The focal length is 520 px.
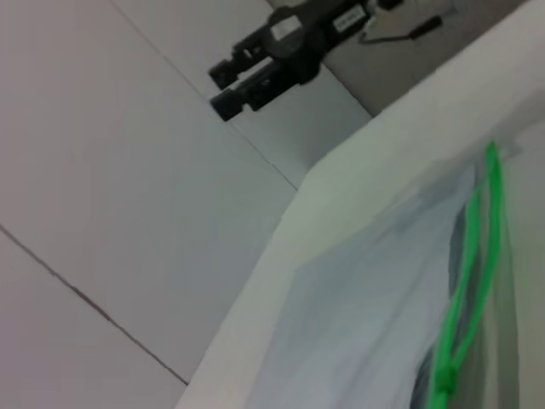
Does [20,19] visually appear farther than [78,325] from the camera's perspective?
Yes

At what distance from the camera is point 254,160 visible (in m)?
0.81

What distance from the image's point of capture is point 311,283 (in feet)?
1.65

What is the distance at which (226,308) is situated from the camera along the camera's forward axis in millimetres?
644

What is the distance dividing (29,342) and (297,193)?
45.6cm

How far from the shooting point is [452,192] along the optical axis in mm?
407

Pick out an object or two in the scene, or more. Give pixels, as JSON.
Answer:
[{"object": "zipper", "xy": [447, 377]}]

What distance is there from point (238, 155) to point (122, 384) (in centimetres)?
38.4

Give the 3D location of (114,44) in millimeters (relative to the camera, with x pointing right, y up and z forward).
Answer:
(-219, 233, 752)

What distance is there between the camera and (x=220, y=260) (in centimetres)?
67.7

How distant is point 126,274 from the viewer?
59.1 cm

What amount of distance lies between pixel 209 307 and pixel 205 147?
247mm

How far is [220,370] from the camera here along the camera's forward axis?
525 millimetres

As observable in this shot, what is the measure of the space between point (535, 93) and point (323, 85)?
612 millimetres

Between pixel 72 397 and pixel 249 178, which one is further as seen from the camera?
pixel 249 178

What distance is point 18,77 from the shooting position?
0.63 metres

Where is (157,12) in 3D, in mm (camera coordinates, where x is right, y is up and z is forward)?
(-174, 310, 833)
